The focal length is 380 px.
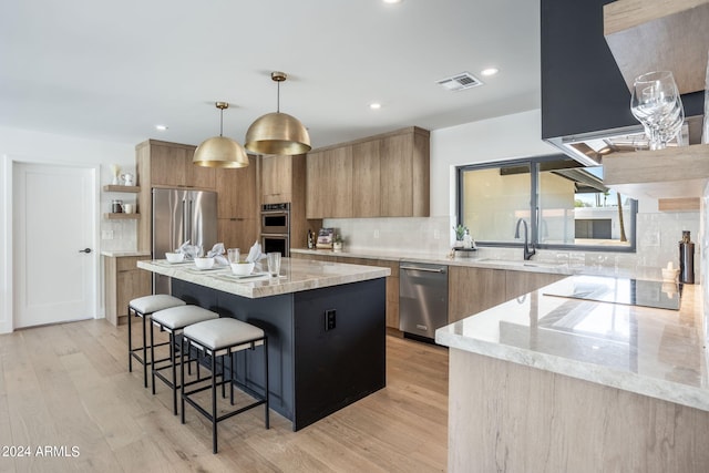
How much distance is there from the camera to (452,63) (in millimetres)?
2715

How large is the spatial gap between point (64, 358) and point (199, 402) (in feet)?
6.07

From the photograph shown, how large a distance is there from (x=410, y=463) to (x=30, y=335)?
184 inches

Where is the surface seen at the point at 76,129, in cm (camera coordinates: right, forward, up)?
(-329, 454, 127)

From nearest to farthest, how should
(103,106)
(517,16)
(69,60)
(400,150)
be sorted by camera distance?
(517,16), (69,60), (103,106), (400,150)

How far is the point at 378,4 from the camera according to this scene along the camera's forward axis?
201cm

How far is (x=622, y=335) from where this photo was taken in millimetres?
1173

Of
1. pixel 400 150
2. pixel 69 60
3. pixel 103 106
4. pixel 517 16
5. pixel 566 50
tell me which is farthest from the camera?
pixel 400 150

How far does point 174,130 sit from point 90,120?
832 mm

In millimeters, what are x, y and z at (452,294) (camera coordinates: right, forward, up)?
(972, 3797, -571)

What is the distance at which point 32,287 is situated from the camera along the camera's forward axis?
4.78 meters

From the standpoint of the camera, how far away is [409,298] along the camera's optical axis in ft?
13.6

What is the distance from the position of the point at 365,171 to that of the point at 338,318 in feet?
8.77

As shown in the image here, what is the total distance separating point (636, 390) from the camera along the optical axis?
0.88 metres

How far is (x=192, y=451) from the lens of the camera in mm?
2137

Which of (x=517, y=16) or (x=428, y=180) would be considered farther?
(x=428, y=180)

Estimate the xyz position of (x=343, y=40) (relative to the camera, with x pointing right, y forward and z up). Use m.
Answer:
(-0.07, 2.39, 1.22)

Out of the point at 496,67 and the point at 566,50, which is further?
the point at 496,67

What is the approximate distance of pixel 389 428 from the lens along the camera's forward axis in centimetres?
237

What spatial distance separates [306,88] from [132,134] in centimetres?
291

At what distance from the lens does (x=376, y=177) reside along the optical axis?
4.75 m

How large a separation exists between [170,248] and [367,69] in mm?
3778

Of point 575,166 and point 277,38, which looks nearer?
point 277,38
